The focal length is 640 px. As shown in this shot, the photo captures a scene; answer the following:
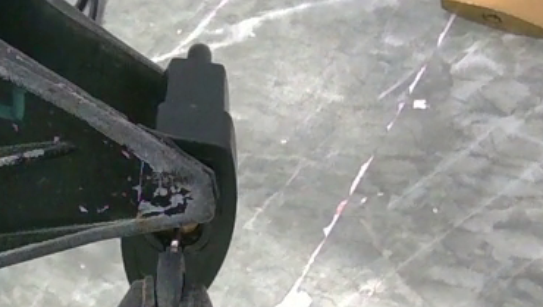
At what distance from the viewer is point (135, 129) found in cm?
14.5

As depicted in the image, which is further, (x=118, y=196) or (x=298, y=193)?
(x=298, y=193)

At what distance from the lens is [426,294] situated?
1.050ft

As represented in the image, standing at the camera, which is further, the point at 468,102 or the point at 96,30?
the point at 468,102

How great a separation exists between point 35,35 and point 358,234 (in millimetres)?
207

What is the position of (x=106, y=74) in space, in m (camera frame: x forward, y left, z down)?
(0.195, 0.051, -0.024)

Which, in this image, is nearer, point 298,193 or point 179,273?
point 179,273

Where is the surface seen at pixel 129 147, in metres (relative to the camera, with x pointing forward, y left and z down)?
(0.144, 0.033, -0.001)

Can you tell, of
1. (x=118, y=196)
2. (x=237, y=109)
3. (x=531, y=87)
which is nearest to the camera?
(x=118, y=196)

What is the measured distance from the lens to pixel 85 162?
5.69 inches

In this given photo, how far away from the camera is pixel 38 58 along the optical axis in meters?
0.19

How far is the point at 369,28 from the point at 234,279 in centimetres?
16.5

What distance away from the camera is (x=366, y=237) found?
33.9 cm

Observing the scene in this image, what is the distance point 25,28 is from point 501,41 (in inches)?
10.29

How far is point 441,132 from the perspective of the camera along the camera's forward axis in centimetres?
35.1

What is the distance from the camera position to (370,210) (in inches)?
13.55

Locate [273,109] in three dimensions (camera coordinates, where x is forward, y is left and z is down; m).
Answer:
(0.384, 0.000, -0.025)

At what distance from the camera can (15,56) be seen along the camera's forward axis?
0.14 metres

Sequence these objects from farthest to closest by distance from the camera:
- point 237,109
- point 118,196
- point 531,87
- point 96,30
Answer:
point 237,109 → point 531,87 → point 96,30 → point 118,196

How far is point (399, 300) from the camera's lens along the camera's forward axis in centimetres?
32.2

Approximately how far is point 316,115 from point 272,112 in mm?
27

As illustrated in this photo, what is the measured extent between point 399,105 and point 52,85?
25.6cm

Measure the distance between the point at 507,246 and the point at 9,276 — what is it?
294 millimetres
